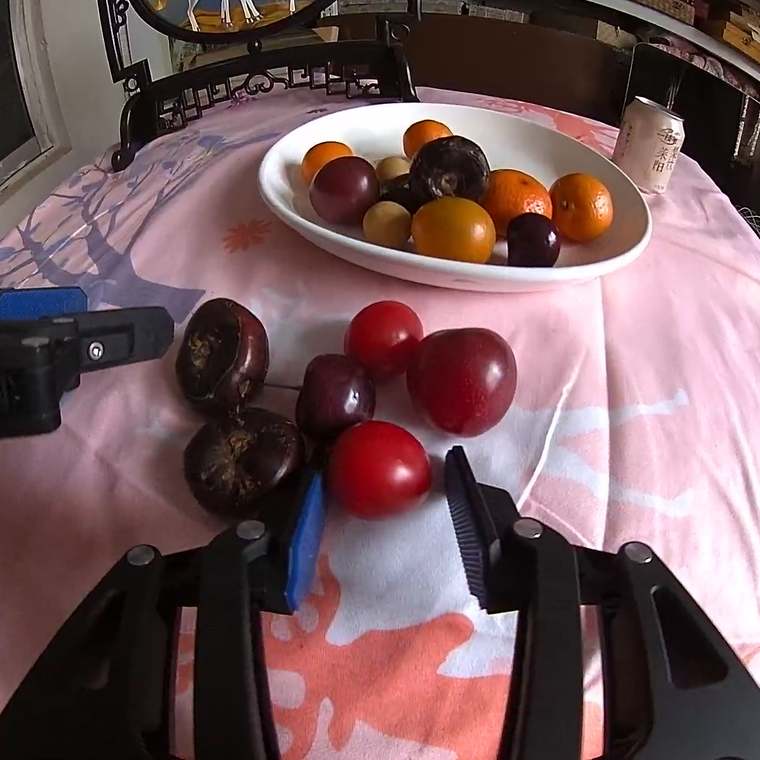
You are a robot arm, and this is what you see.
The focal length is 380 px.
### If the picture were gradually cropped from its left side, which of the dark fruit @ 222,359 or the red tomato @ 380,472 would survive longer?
the red tomato

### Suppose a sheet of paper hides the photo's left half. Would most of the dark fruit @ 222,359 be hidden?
yes

